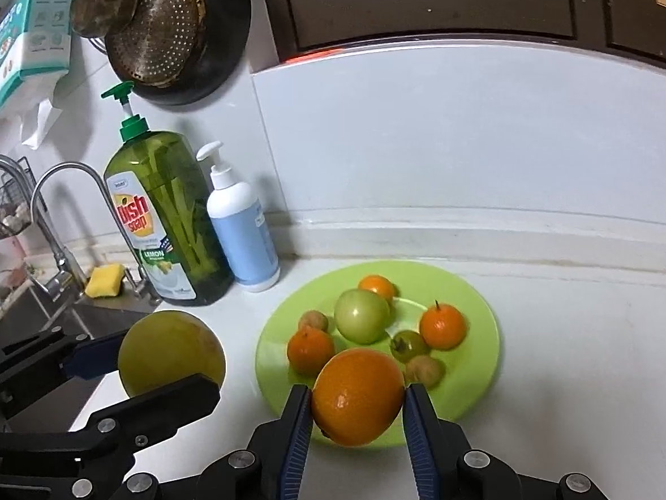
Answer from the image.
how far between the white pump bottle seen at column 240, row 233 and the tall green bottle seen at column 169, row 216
around 8.4 centimeters
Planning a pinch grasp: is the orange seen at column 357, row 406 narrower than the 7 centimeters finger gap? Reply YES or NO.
YES
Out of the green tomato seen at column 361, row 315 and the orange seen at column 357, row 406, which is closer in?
the orange
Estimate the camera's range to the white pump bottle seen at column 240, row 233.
around 36.3 centimeters
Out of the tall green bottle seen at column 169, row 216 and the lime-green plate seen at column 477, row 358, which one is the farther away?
the tall green bottle
